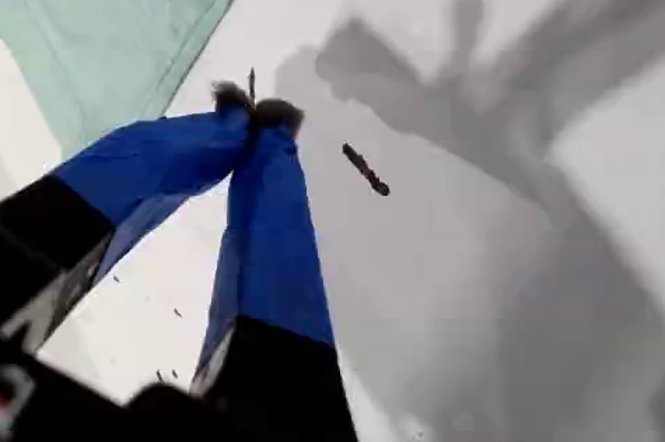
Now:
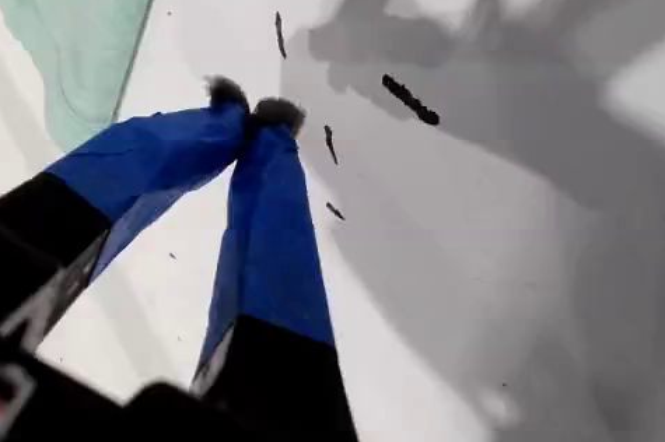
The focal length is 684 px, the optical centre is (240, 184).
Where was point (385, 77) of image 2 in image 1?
[345, 146]
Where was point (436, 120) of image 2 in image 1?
[386, 192]
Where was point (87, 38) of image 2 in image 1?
[56, 55]
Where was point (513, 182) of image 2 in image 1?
[450, 252]
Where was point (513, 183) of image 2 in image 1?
[450, 253]
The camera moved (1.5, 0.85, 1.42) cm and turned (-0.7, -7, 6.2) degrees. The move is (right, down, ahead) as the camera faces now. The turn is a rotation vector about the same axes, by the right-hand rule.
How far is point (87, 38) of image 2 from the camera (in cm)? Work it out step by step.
Match in image 1: (56, 55)
Lens distortion: small
Without the rotation = (56, 55) rotated by (0.7, 7, -6.2) degrees = (130, 65)
Disparity in x = 130 - 87 = 43 px
Pixels from centre = 130 - 240 = -110 px
Depth = (focal length * move right - pixels from centre * move ahead) / disparity = (684 * 1.5 - (-110) * 1.42) / 43 = (1026 - (-156.2)) / 43 = 1182.2 / 43 = 27.5 cm
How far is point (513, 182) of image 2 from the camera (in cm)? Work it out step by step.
Match in image 1: (450, 252)
Lens distortion: small
Without the rotation = (450, 252) rotated by (0.7, 7, -6.2) degrees = (551, 218)
Disparity in x = 551 - 513 = 38 px
Pixels from centre = 551 - 240 = 311 px
Depth = (focal length * move right - pixels from centre * move ahead) / disparity = (684 * 1.5 - 311 * 1.42) / 38 = (1026 - 441.62) / 38 = 584.38 / 38 = 15.4 cm
